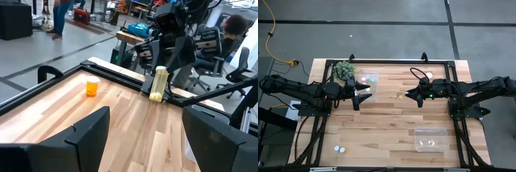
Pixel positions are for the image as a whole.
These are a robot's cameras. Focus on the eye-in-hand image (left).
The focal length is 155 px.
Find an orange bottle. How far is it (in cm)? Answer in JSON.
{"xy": [92, 87], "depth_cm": 57.1}
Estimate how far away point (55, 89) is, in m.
0.565
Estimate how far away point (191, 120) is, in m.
0.093
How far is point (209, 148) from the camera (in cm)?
7.7
